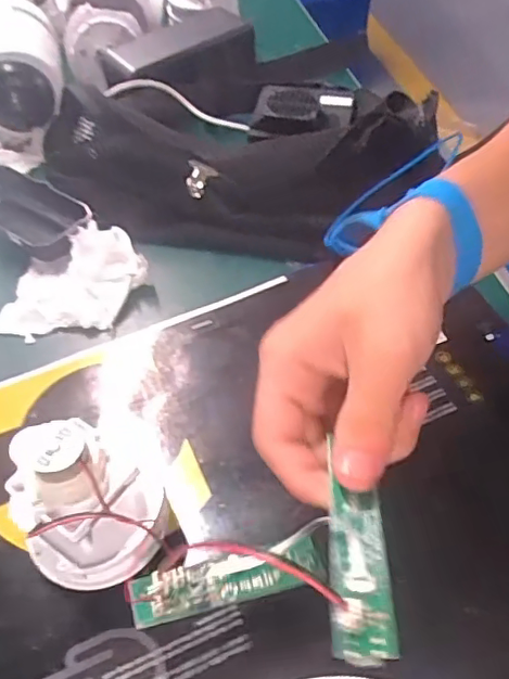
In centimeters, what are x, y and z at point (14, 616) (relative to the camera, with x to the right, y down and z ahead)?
(-11.5, 13.3, 28.5)

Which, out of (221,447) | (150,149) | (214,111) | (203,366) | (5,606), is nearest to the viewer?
(5,606)

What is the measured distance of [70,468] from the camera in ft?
0.799

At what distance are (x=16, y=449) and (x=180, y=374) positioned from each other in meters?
0.119

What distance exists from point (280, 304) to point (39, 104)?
259mm

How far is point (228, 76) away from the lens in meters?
0.516

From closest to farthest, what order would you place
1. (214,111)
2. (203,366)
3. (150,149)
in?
(203,366) < (150,149) < (214,111)

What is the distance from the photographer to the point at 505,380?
36.0 cm

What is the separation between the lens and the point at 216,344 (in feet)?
1.253

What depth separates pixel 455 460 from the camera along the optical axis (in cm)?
32.5

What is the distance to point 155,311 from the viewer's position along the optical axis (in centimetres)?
41.1

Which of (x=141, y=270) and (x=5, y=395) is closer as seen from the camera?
(x=5, y=395)

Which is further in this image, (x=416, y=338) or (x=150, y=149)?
(x=150, y=149)

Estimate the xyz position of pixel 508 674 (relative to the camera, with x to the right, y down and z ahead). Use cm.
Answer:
(11.3, 14.8, 26.1)

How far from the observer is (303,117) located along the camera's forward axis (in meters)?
0.467

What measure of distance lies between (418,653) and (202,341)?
212mm

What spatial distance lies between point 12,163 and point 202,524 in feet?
1.110

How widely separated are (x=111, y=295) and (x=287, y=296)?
0.116 m

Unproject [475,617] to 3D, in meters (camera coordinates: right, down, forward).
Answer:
(0.104, 0.131, 0.278)

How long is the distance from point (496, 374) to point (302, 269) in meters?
0.146

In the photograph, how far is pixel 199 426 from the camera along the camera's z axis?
34.8 centimetres

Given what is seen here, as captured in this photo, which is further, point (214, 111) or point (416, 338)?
point (214, 111)

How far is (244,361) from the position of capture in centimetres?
37.0
